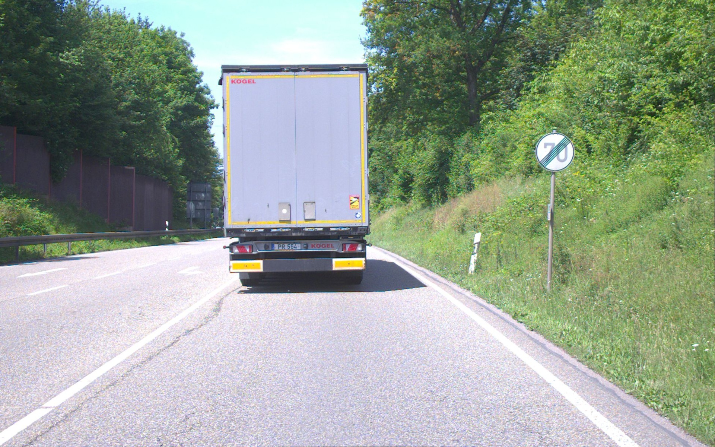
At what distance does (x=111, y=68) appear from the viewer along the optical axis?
68.4m

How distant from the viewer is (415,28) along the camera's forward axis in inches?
2603

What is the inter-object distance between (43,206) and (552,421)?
4730 centimetres

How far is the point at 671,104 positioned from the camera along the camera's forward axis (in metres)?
26.7

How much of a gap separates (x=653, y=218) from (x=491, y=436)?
43.2ft

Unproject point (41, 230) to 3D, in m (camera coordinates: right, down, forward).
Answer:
(-12.58, 0.46, 51.23)

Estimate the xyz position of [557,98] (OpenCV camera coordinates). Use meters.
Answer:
(7.49, -4.42, 47.22)

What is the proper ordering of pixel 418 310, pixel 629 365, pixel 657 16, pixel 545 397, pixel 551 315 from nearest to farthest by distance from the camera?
1. pixel 545 397
2. pixel 629 365
3. pixel 551 315
4. pixel 418 310
5. pixel 657 16

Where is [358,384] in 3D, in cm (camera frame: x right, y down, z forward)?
(3, 142, 1098)

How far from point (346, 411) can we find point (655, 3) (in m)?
21.8

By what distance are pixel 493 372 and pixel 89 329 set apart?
6.48 meters

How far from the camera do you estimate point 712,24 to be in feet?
78.9

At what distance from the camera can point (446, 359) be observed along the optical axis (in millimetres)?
12769

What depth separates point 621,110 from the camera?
30.4m

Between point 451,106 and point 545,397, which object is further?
point 451,106

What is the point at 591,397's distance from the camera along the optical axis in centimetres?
1008

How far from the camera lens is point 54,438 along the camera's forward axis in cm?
849

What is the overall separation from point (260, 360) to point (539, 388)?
10.8ft

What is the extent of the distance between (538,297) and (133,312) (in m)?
5.99

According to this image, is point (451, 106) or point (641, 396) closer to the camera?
point (641, 396)

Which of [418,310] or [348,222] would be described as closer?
[418,310]

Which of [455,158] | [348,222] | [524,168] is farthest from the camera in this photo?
[455,158]

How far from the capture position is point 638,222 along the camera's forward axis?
2139cm
